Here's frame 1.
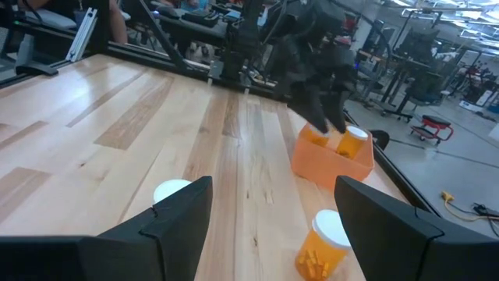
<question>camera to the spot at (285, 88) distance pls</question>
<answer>about 0.402 meters</answer>
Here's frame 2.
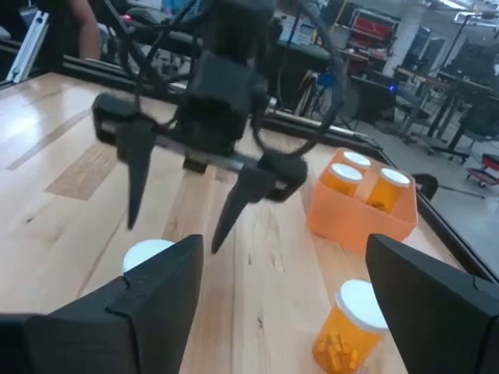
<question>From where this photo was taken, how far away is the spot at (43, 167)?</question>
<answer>about 0.397 meters</answer>
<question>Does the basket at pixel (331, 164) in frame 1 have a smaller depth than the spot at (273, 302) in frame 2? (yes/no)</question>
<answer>no</answer>
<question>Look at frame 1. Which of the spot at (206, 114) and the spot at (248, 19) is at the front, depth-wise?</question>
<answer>the spot at (206, 114)</answer>
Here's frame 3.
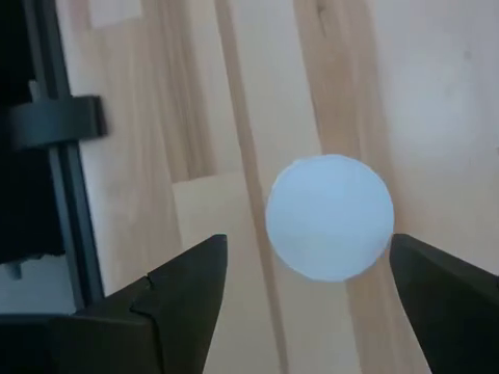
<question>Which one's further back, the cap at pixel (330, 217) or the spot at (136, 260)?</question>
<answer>the spot at (136, 260)</answer>
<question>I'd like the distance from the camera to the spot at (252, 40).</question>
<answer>about 0.192 meters</answer>
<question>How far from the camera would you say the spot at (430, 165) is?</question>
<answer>about 0.170 meters</answer>
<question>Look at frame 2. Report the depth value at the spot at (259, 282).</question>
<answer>about 0.331 meters</answer>
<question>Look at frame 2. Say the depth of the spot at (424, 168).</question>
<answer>about 4.004 meters</answer>
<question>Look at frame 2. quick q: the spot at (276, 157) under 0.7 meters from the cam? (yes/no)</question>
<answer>yes</answer>
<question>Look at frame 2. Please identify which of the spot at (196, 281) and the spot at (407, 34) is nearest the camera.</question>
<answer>the spot at (196, 281)</answer>
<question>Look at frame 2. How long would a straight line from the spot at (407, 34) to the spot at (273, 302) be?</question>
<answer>about 4.693 meters</answer>
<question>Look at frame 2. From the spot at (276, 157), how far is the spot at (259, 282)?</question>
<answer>about 0.127 meters</answer>
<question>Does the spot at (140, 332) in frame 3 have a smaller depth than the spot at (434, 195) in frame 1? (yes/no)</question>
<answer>yes</answer>
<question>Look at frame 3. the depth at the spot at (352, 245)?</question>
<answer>about 0.115 meters</answer>
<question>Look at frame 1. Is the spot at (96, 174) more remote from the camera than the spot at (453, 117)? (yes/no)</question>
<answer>no</answer>
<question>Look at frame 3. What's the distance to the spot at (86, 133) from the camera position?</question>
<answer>about 0.206 meters</answer>
